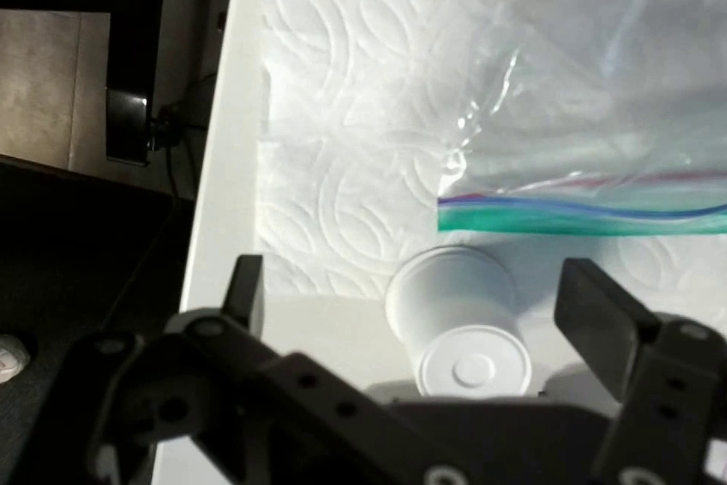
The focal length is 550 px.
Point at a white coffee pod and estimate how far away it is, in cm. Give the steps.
Position in the image: (459, 319)
Opposite edges: (398, 339), (515, 312)
Apparent size = sqrt((515 - 398)**2 + (339 - 312)**2) = 120 px
Actual size ~ 4.4 cm
Depth = focal length * actual size / apparent size = 550 * 4.4 / 120 = 20.2 cm
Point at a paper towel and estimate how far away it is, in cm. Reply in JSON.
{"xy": [340, 171], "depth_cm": 21.2}
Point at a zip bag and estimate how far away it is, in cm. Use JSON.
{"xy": [632, 125], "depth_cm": 19.9}
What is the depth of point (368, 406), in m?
0.086
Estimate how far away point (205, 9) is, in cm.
111.0
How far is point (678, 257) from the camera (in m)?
0.212
